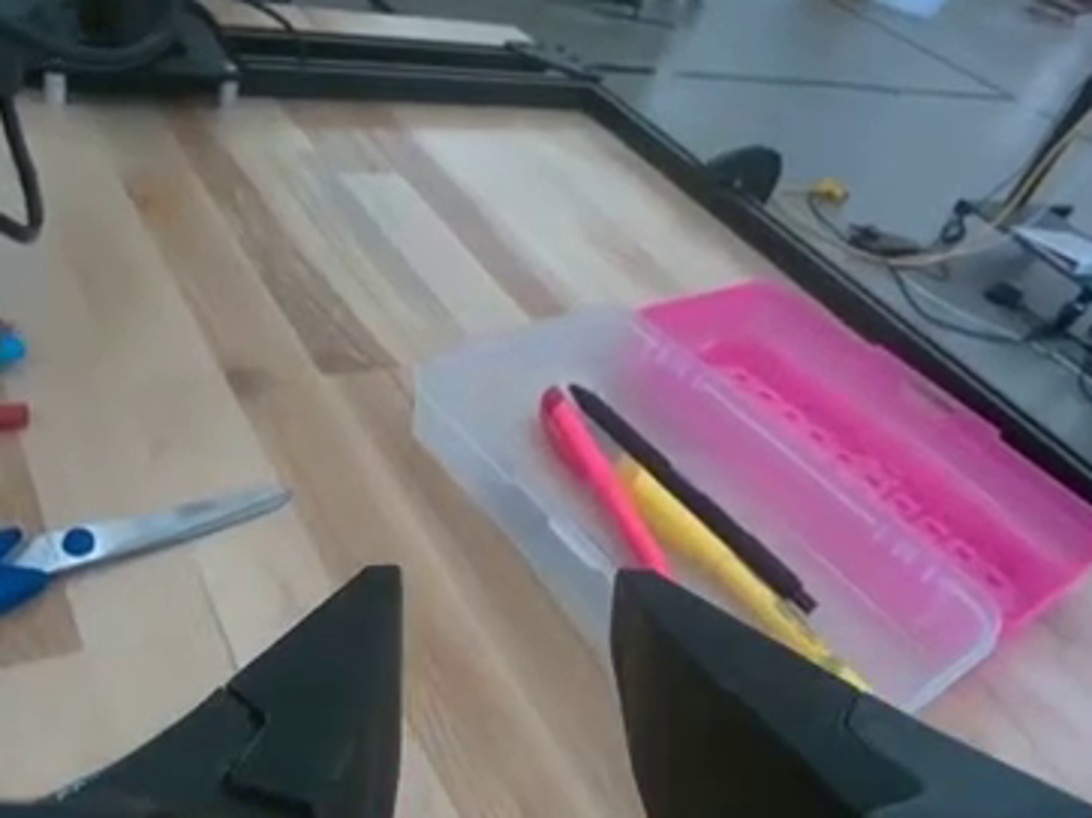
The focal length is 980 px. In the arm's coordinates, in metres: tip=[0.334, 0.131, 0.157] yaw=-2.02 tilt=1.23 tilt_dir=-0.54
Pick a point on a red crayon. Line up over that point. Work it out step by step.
Red crayon: pixel (4, 416)
Spot straight below the gripper: below the image
Error right in the image: about -0.122 m
Error up in the image: about 0.205 m
Image right, in the arm's axes = (cos(yaw), sin(yaw)) = (cos(-2.02), sin(-2.02)) = (-0.434, -0.901)
Image up, in the arm's axes = (-sin(yaw), cos(yaw)) = (0.901, -0.434)
Move = error right * image right + error up * image up = -0.122 * (-0.434, -0.901) + 0.205 * (0.901, -0.434) = (0.238, 0.021) m
Target = tip + move = (0.334, 0.131) + (0.238, 0.021) = (0.572, 0.152) m
Distance to move = sqrt(0.238^2 + 0.021^2) = 0.239 m
Lined up before the move (within 0.02 m)? 0.239 >= 0.02, so no
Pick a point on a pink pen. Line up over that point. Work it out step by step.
Pink pen: pixel (567, 428)
Spot straight below the gripper: below the image
Error right in the image: about 0.098 m
Error up in the image: about 0.254 m
Image right, in the arm's axes = (cos(yaw), sin(yaw)) = (cos(-2.02), sin(-2.02)) = (-0.434, -0.901)
Image up, in the arm's axes = (-sin(yaw), cos(yaw)) = (0.901, -0.434)
Move = error right * image right + error up * image up = 0.098 * (-0.434, -0.901) + 0.254 * (0.901, -0.434) = (0.186, -0.199) m
Target = tip + move = (0.334, 0.131) + (0.186, -0.199) = (0.520, -0.068) m
Distance to move = sqrt(0.186^2 + (-0.199)^2) = 0.272 m
Lined up before the move (within 0.02 m)? 0.272 >= 0.02, so no
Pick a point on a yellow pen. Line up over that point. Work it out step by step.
Yellow pen: pixel (672, 521)
Spot straight below the gripper: below the image
Error right in the image: about 0.139 m
Error up in the image: about 0.207 m
Image right, in the arm's axes = (cos(yaw), sin(yaw)) = (cos(-2.02), sin(-2.02)) = (-0.434, -0.901)
Image up, in the arm's axes = (-sin(yaw), cos(yaw)) = (0.901, -0.434)
Move = error right * image right + error up * image up = 0.139 * (-0.434, -0.901) + 0.207 * (0.901, -0.434) = (0.126, -0.215) m
Target = tip + move = (0.334, 0.131) + (0.126, -0.215) = (0.460, -0.084) m
Distance to move = sqrt(0.126^2 + (-0.215)^2) = 0.249 m
Lined up before the move (within 0.02 m)? 0.249 >= 0.02, so no
